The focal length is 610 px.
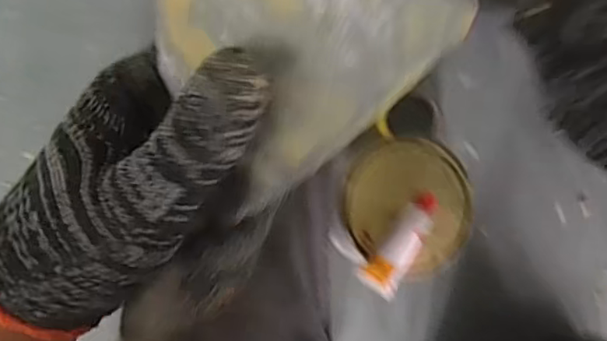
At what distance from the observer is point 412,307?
2.769ft

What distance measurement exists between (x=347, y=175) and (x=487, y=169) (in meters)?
0.371

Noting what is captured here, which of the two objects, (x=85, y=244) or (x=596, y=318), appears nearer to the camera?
(x=85, y=244)

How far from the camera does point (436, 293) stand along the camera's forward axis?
0.843 meters

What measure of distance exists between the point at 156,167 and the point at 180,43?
0.039 meters

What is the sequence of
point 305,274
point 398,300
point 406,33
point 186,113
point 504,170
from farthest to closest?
point 504,170 → point 398,300 → point 305,274 → point 186,113 → point 406,33

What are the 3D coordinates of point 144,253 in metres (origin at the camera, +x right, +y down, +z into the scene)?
(-0.050, 0.026, 0.193)

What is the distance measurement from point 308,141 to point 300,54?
0.086 ft

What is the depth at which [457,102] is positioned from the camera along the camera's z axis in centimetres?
85.9

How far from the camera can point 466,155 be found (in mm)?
871

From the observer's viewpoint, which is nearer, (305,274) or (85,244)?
(85,244)

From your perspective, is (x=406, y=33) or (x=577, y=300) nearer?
(x=406, y=33)

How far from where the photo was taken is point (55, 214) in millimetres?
194

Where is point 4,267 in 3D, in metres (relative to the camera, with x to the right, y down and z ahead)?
(-0.100, 0.032, 0.203)

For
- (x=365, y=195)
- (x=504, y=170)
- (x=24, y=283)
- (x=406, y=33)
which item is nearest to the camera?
(x=406, y=33)

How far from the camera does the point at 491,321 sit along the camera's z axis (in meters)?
0.810

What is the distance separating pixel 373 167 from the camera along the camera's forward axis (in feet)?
2.301

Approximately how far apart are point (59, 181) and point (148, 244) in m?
0.035

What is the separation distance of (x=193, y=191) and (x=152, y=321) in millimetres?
93

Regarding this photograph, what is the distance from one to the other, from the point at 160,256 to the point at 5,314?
0.205 ft

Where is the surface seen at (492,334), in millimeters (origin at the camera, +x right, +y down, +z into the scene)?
(246, 214, 797)

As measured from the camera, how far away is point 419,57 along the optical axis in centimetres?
15.1

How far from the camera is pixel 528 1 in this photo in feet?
0.991
